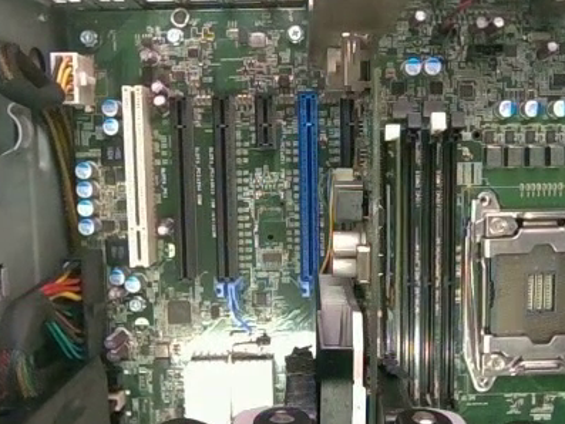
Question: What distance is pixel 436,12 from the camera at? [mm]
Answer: 262

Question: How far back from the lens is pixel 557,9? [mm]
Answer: 259

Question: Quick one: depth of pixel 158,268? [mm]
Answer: 283

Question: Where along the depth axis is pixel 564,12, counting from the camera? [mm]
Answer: 260

